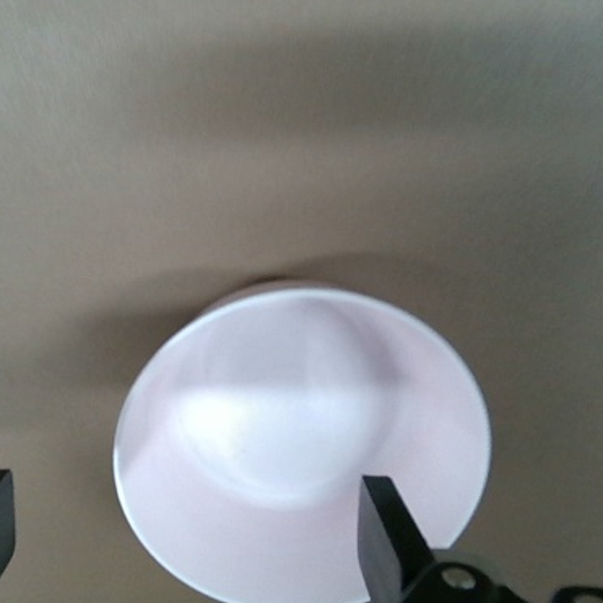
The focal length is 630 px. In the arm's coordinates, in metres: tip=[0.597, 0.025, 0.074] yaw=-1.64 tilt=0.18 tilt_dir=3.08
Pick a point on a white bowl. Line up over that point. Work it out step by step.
White bowl: at (291, 392)
Spot straight below the gripper: (198, 389)
Offset right in the image ≈ 0.035 m
Offset up in the image ≈ -0.003 m
Image right, in the arm's axes = (cos(yaw), sin(yaw)) = (cos(-1.64), sin(-1.64)) = (-0.069, -0.998)
Image up, in the arm's axes = (-sin(yaw), cos(yaw)) = (0.998, -0.069)
Move = offset right × image right + offset up × image up = 0.035 × (-0.069, -0.998) + (-0.003) × (0.998, -0.069) = (-0.005, -0.035) m
Goal = tip + move = (0.597, 0.025) + (-0.005, -0.035) = (0.592, -0.010) m
Length of the move = √((-0.005)² + (-0.035)²) = 0.035 m
Lined up to begin with (within 0.02 m)? 0.035 ≥ 0.02, so no
